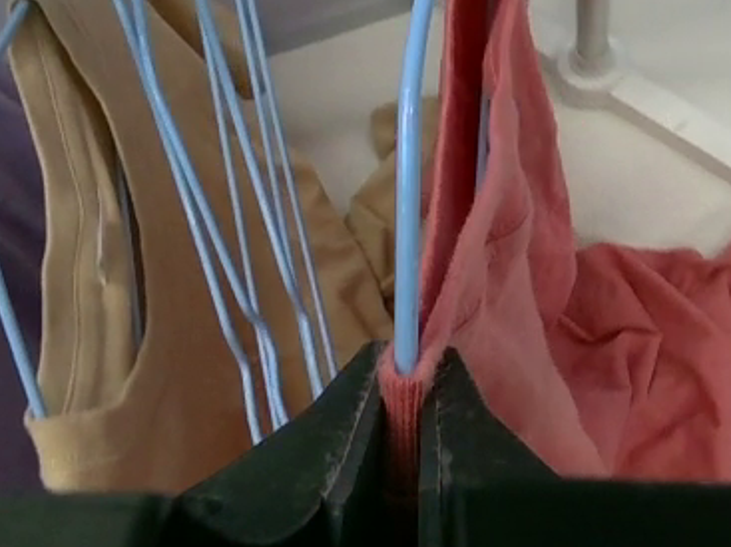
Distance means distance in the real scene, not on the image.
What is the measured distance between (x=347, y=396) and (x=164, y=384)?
24.5cm

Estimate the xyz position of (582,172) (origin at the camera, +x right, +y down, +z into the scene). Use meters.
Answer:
(0.171, -0.080, 0.601)

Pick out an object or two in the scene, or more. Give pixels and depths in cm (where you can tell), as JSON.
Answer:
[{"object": "hanger", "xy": [411, 120]}, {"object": "tan garment", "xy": [104, 239], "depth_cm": 34.7}, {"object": "t-shirt", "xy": [642, 339], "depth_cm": 51.7}]

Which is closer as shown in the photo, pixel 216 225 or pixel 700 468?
pixel 216 225

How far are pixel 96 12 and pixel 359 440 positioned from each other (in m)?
0.356

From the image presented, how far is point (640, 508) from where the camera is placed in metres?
0.033

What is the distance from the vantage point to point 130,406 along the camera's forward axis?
29.8 centimetres

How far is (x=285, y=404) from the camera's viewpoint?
18.35 inches

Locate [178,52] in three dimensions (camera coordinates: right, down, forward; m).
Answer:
(-0.111, -0.132, 0.474)

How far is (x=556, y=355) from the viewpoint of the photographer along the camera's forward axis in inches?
20.71

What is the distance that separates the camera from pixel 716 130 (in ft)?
1.865

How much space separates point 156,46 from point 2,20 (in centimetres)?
28.4

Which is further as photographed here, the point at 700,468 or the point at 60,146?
the point at 700,468

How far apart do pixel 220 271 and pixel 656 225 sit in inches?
13.02

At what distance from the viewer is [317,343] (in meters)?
0.520

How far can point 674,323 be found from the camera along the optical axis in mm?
519

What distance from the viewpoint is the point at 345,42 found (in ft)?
2.283

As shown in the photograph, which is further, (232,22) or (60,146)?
(232,22)
